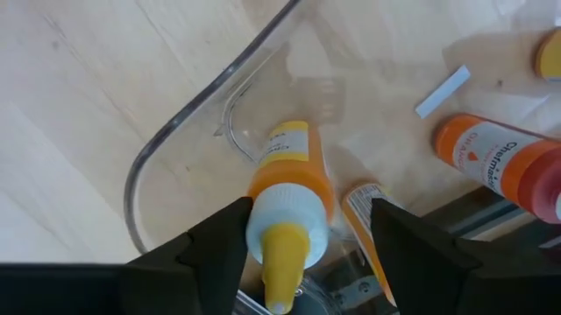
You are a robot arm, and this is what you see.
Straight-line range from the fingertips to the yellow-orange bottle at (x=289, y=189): 2 cm.
